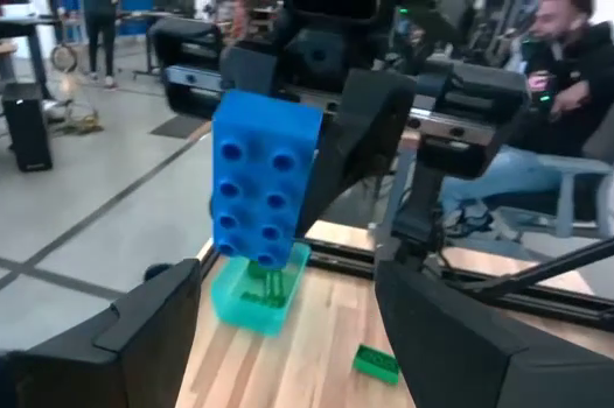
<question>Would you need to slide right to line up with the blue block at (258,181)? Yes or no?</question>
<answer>No.</answer>
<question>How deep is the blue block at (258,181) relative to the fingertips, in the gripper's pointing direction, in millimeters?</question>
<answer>Approximately 23 millimeters.</answer>
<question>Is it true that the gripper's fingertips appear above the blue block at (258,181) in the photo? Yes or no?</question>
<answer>No.</answer>
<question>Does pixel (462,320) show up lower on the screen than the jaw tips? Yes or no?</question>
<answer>Yes.</answer>
